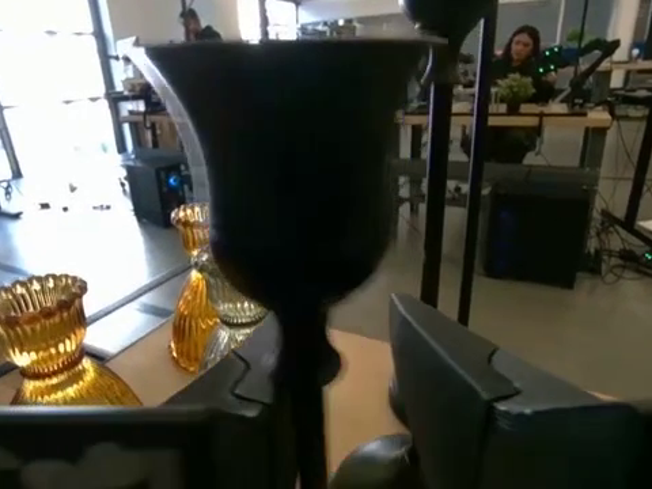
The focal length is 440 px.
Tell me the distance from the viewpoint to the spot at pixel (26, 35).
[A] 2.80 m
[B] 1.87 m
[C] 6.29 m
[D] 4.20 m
[D]
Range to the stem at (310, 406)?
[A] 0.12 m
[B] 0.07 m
[B]
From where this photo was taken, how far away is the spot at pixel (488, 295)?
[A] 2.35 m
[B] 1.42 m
[A]
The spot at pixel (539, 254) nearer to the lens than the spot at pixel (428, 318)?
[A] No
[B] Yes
[A]
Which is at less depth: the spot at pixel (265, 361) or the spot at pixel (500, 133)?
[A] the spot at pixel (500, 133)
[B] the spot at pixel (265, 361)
[B]
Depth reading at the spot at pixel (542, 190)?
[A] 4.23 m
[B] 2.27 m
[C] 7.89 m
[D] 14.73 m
[B]
